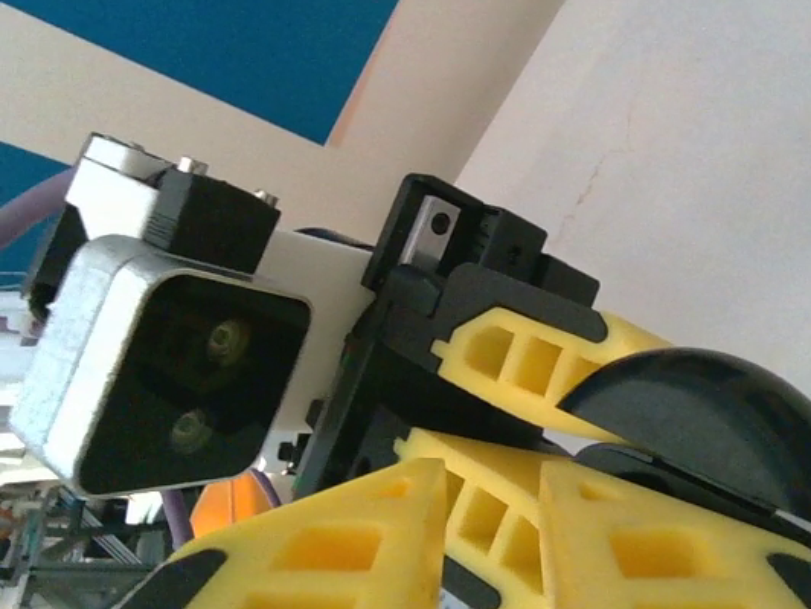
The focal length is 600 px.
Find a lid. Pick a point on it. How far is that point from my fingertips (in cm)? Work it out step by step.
Where the fingertips would meet: at (493, 486), depth ≈ 9.4 cm
Lid: at (717, 423), depth ≈ 7.8 cm
Ahead = object depth − fingertip depth = 7.8 − 9.4 = -1.6 cm
Right of the fingertips ≈ 2.9 cm
Down from the fingertips ≈ -1.4 cm
Straight-line distance = √(ahead² + right² + down²) = √((-1.6)² + 2.9² + (-1.4)²) = 3.6 cm
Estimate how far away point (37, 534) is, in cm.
298.5
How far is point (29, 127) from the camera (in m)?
0.560
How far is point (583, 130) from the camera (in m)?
0.516
